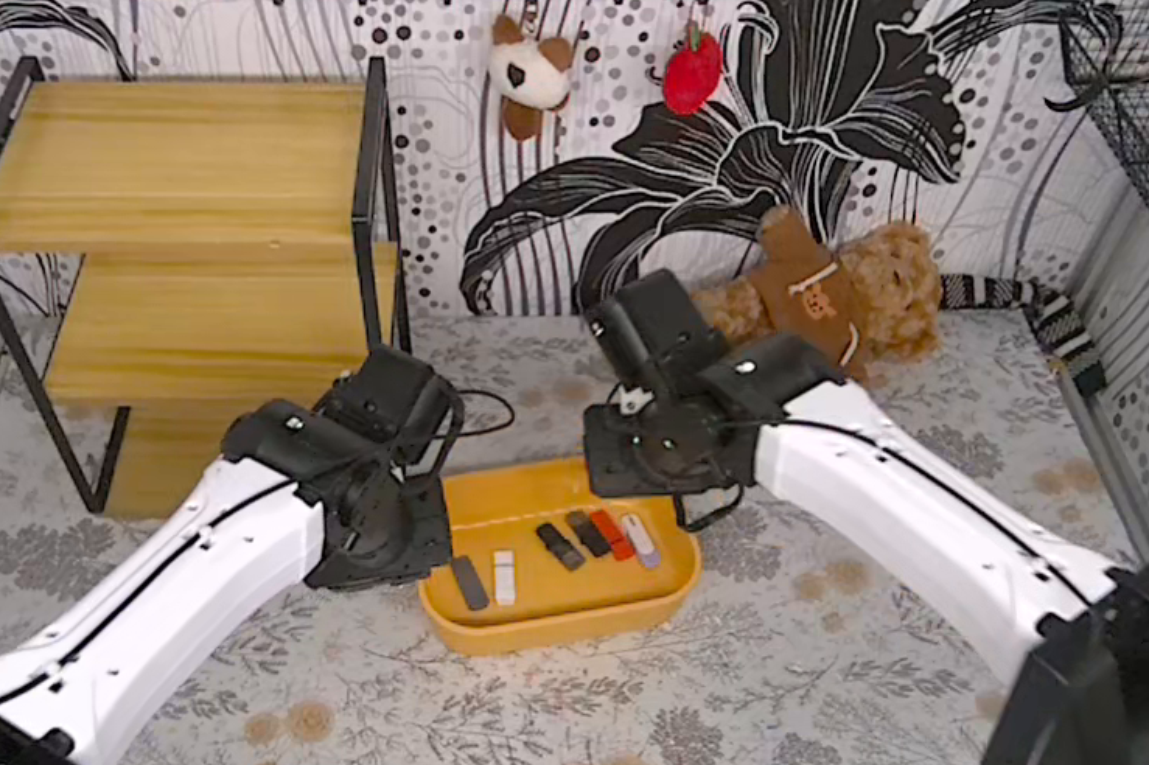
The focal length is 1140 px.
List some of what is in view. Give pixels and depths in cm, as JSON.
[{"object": "hanging red plush", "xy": [689, 72], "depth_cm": 96.1}, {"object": "striped black white object", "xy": [958, 291], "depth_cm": 122.3}, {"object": "hanging brown white plush", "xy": [534, 75], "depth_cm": 96.1}]
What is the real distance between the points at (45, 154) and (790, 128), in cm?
68.4
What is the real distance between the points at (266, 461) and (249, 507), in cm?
3.4
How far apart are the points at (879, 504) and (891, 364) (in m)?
0.659
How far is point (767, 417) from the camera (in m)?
0.615
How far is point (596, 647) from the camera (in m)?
0.990
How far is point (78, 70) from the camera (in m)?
1.037
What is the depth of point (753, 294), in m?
1.119
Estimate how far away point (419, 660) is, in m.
0.982
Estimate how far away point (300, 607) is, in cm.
101.9
